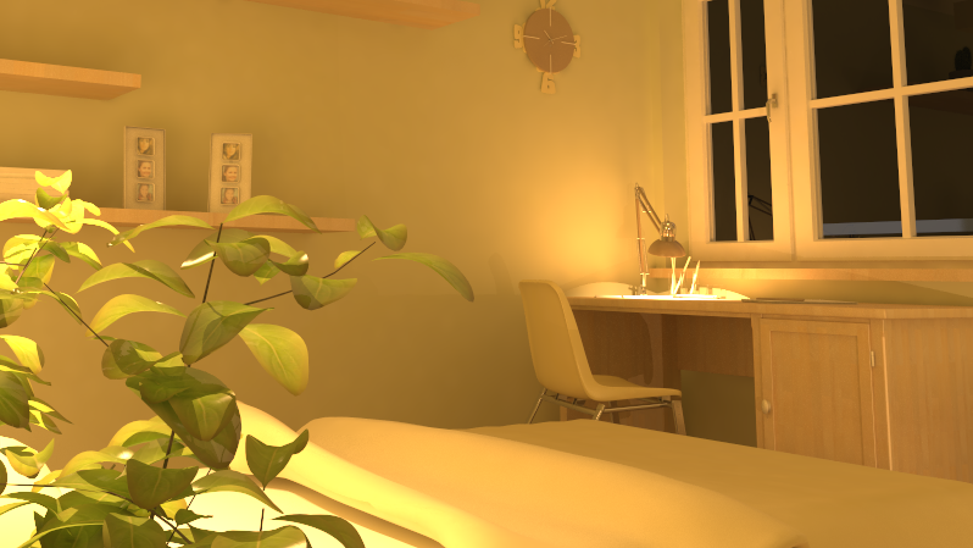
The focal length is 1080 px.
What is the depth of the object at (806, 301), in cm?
361.5
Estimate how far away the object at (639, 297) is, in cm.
418.7
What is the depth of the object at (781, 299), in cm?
359.8
